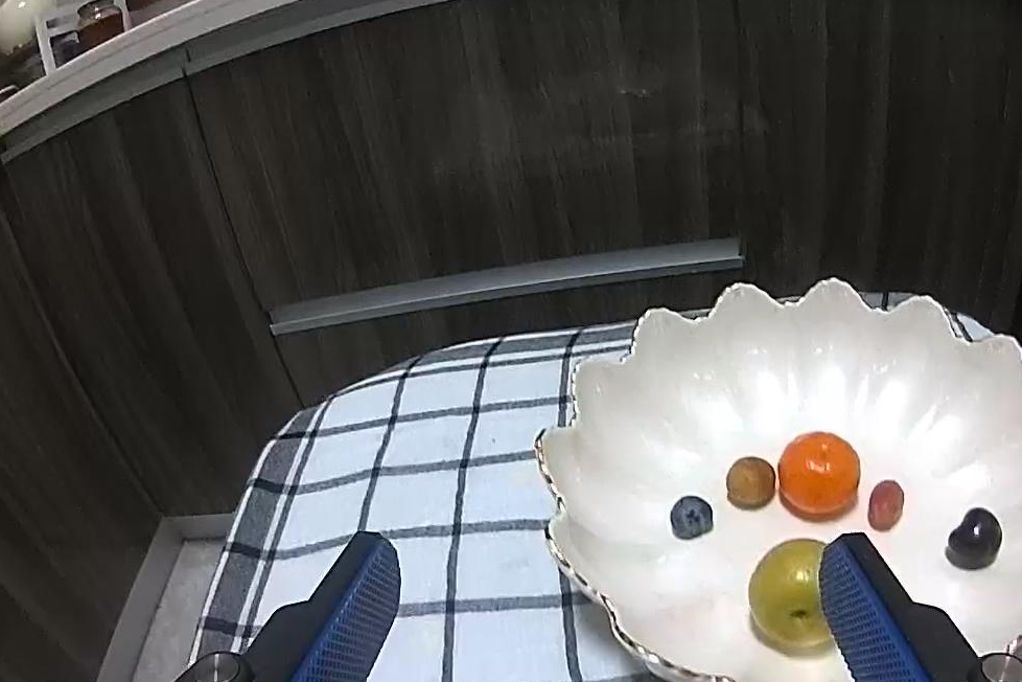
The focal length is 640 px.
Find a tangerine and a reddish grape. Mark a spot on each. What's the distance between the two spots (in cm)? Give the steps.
Tangerine: at (817, 476), depth: about 31.6 cm
Reddish grape: at (885, 504), depth: about 31.1 cm
Gap in the image plane: about 4.1 cm
Depth gap = 31.6 - 31.1 = 0.5 cm
Total distance = sqrt(gap in the image plane^2 + depth gap^2) = sqrt(4.1^2 + 0.5^2) = 4.1 cm
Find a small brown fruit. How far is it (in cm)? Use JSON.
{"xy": [749, 481], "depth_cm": 33.2}
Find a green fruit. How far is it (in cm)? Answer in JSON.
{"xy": [783, 595], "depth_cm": 25.1}
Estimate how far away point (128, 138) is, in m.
0.561
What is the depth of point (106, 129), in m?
0.547
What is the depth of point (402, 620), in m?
0.305
